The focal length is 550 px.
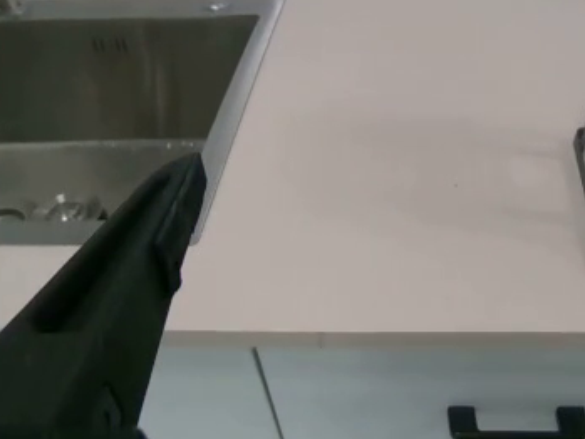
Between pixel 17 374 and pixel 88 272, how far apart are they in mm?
22

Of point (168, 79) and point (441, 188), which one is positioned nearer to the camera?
point (441, 188)

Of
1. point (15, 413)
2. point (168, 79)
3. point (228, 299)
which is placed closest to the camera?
point (15, 413)

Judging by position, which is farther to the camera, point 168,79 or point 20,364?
point 168,79

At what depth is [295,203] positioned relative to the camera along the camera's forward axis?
408 millimetres

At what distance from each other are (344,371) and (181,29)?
47.4 centimetres

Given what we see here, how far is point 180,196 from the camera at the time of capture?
0.385ft

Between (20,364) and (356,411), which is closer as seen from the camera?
(20,364)

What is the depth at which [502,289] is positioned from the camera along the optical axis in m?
0.329

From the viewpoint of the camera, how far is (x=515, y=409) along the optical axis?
1.277 feet

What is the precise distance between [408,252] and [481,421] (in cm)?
15.5

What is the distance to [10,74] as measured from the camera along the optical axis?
73.9 cm

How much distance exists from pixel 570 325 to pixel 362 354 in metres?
0.130

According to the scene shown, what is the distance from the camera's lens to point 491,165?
0.412m

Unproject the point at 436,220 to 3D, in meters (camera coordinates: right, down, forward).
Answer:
(0.102, 0.001, 0.377)

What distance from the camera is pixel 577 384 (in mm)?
356

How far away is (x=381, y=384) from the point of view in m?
0.381

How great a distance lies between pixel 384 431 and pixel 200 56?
0.482 m

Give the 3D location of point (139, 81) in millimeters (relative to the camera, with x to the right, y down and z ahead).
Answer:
(-188, -174, 718)

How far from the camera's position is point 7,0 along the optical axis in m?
0.709

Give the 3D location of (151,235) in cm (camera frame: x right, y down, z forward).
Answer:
(-2.5, 0.3, 10.5)

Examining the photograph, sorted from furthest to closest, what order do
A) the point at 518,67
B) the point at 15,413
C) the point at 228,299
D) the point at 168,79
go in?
the point at 168,79 > the point at 518,67 > the point at 228,299 > the point at 15,413

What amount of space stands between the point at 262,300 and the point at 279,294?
0.036ft
